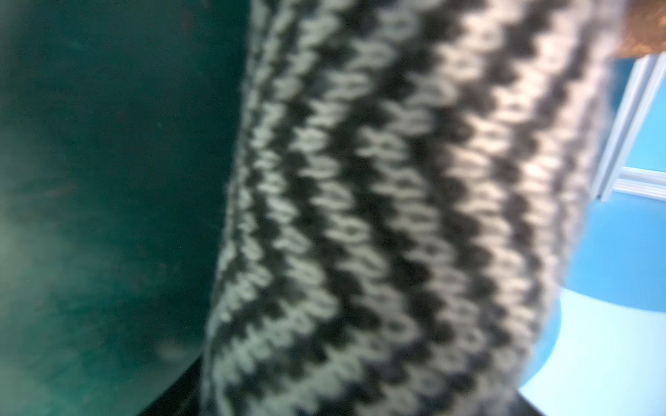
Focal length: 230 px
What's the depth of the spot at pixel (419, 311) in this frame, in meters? 0.042
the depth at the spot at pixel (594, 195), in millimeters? 483
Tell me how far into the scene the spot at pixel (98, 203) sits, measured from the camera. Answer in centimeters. 5.9
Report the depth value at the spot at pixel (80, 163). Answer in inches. 2.2
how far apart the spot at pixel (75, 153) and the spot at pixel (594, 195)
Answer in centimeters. 74.0
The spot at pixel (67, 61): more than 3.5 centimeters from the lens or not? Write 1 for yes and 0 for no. 1
